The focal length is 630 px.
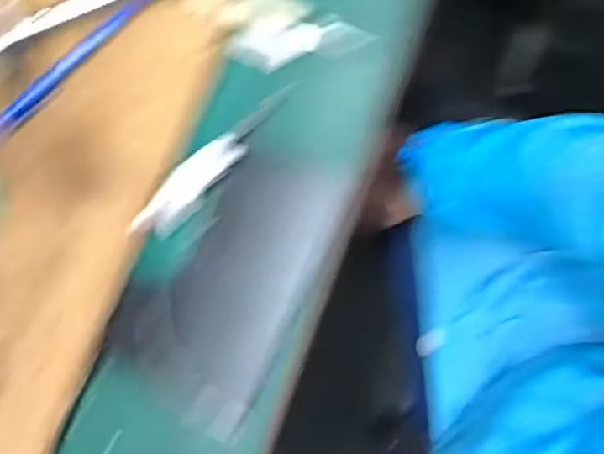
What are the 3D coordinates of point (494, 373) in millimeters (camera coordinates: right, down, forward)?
(174, 132, 547)

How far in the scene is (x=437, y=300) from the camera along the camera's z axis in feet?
1.919

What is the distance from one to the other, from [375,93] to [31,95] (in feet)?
0.808

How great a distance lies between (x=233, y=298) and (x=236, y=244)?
39 millimetres

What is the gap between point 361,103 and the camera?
470 millimetres

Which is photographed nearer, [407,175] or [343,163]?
[343,163]

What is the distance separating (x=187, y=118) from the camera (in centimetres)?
47.1

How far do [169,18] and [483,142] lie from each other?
0.254 m

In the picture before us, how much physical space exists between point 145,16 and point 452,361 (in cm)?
38.7

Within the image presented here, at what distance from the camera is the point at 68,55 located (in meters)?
0.479

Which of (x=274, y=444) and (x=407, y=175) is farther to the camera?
(x=407, y=175)

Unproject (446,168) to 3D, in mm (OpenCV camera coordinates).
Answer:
(127, -51, 533)

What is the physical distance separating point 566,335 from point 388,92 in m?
0.248

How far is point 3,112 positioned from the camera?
1.598 feet

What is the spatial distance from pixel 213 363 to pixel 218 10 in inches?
9.90

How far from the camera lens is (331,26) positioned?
0.462 metres

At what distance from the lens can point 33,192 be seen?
0.484 m

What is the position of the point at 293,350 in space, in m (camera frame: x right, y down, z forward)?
(-0.003, 0.087, 0.459)

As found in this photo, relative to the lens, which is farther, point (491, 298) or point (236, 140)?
point (491, 298)

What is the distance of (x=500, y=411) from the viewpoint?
45.4 cm

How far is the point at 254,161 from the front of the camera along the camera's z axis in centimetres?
46.9
